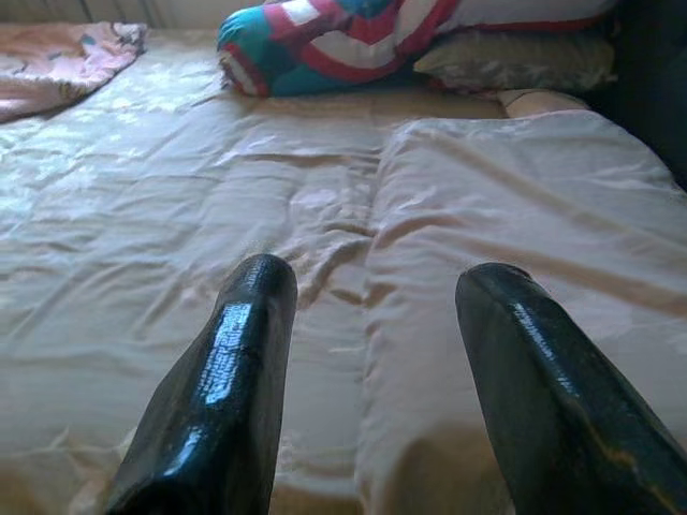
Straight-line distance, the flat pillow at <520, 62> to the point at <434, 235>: 61 centimeters.
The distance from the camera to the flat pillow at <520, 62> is 86 centimeters.
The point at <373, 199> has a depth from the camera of 68 centimeters.
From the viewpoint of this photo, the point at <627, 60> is 83 centimeters away.
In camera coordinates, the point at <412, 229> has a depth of 46 centimeters.
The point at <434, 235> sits 44 centimeters from the camera.
